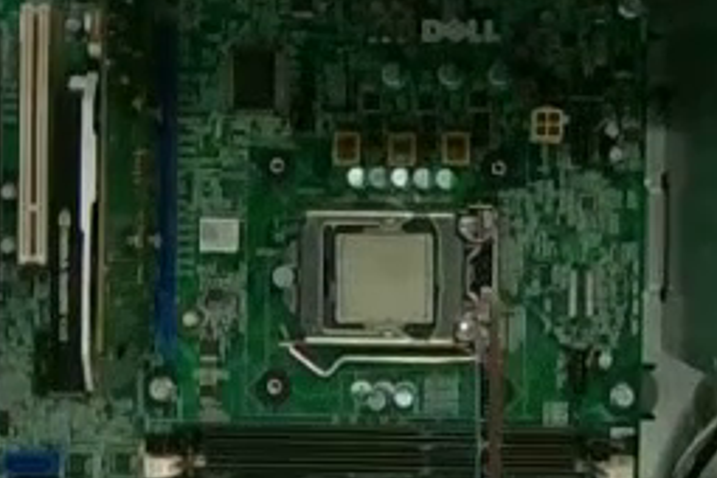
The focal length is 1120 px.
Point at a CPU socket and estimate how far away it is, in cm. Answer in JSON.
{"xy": [383, 276], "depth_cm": 37.3}
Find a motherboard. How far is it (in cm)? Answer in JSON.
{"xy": [240, 192], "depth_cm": 37.8}
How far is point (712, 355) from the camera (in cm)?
31.8
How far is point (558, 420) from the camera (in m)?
0.379
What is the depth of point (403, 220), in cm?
37.3
